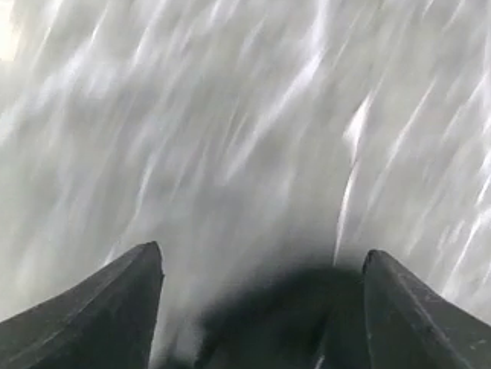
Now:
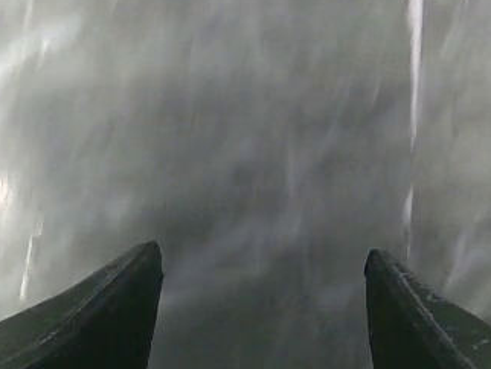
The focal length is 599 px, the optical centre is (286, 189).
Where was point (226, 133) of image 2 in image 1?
[245, 262]
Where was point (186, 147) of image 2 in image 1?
[225, 266]
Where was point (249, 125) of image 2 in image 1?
[256, 260]
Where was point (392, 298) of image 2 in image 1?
on the gripper
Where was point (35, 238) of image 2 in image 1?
hidden
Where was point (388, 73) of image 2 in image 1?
[325, 246]
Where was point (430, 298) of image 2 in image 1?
on the gripper
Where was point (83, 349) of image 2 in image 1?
on the gripper
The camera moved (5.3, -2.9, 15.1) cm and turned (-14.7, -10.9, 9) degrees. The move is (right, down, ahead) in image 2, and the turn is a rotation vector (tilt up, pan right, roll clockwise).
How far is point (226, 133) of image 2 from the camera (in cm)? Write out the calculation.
Same point in image 1: (245, 262)
Lens distortion: small
Corrected for the turn = (245, 262) rotated by (14.7, 10.9, -9) degrees = (359, 104)
Disparity in x = 359 − 226 = 133 px
Pixels from centre = 359 − 286 = 73 px
Depth = (focal length × move right − pixels from centre × move ahead) / disparity = (599 × 5.3 − 73 × 15.1) / 133 = (3174.7 − 1102.3) / 133 = 2072.4 / 133 = 15.6 cm
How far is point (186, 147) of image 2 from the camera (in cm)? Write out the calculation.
Same point in image 1: (225, 266)
Lens distortion: small
Corrected for the turn = (225, 266) rotated by (14.7, 10.9, -9) degrees = (340, 111)
Disparity in x = 340 − 186 = 154 px
Pixels from centre = 340 − 286 = 54 px
Depth = (focal length × move right − pixels from centre × move ahead) / disparity = (599 × 5.3 − 54 × 15.1) / 154 = (3174.7 − 815.4) / 154 = 2359.3 / 154 = 15.3 cm
